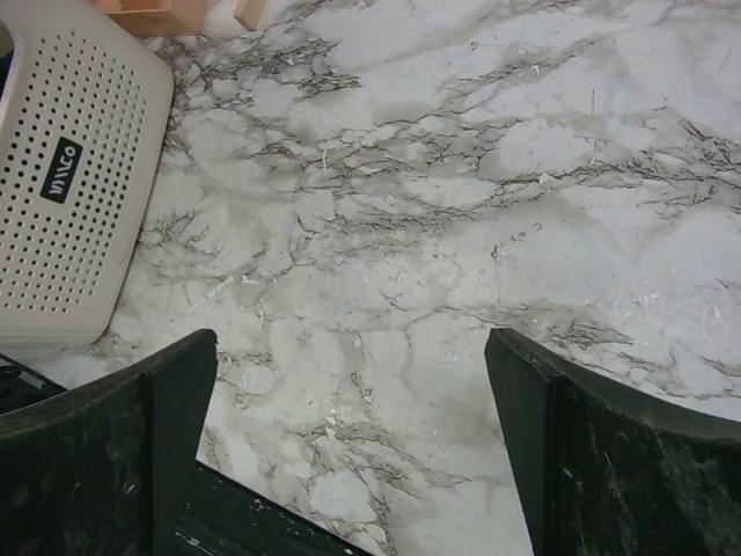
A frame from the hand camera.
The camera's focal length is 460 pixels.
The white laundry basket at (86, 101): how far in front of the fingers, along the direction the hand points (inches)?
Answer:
12.4
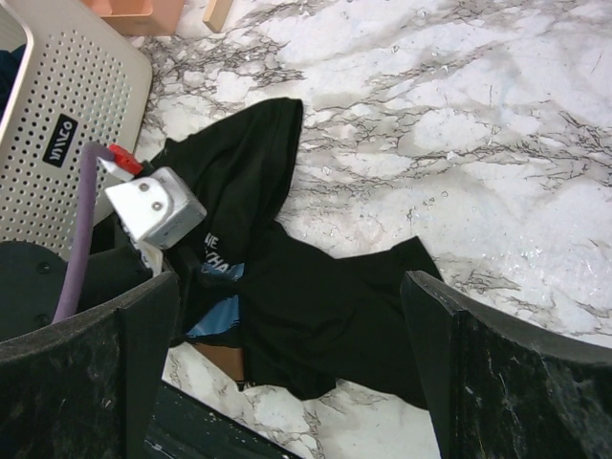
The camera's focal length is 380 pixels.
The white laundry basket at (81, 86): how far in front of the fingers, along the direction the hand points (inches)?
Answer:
12.7
